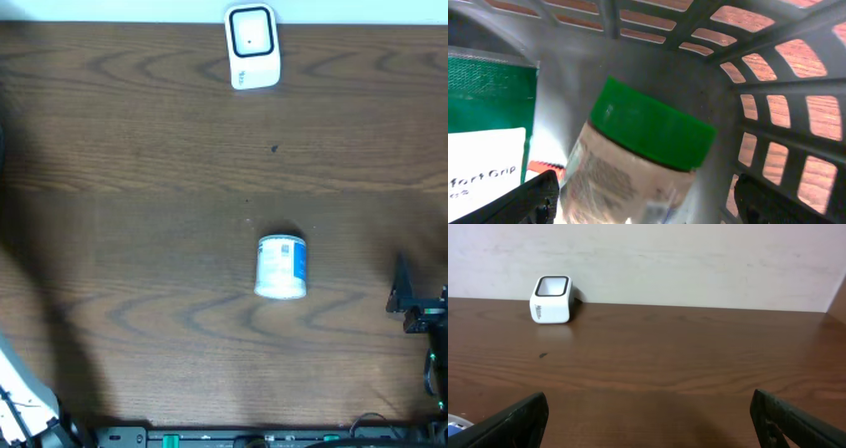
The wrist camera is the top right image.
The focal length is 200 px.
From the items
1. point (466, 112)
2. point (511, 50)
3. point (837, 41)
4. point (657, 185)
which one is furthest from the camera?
point (511, 50)

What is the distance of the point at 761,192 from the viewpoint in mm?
74

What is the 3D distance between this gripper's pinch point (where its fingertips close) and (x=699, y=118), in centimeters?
7.2

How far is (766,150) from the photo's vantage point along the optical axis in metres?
0.121

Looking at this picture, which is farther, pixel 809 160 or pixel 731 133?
pixel 731 133

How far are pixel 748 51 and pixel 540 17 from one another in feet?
0.372

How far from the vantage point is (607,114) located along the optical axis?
9.1 cm

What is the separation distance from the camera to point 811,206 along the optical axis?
9.3cm

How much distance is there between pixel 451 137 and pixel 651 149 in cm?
10.7

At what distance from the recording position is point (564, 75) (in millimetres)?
140

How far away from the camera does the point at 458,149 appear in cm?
10.8

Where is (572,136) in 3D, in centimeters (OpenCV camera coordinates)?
(-5.5, 1.8, 14.7)

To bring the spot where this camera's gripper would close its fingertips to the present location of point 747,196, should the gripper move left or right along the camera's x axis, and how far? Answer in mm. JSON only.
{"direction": "right", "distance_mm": 43}

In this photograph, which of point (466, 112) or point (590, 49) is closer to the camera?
point (466, 112)

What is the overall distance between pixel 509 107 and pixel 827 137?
0.171m

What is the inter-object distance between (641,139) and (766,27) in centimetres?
6.7

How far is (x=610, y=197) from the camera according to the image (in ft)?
0.287

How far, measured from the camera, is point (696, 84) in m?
0.144

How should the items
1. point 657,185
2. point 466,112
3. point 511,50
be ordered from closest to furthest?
1. point 657,185
2. point 466,112
3. point 511,50

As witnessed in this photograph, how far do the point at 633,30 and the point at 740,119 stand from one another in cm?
9.4

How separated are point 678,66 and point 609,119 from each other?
73 millimetres

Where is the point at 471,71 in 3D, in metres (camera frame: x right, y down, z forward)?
(-0.096, -0.022, 0.109)

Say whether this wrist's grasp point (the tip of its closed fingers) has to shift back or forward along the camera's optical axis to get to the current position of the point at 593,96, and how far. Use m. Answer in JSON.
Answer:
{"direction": "forward", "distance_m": 0.049}

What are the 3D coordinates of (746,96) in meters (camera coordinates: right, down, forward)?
(0.064, -0.010, 0.130)

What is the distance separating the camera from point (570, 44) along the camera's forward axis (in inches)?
5.31

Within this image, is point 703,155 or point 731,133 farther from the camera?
point 731,133

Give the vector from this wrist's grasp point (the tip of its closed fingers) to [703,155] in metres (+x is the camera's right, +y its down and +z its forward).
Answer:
(0.029, -0.012, 0.006)
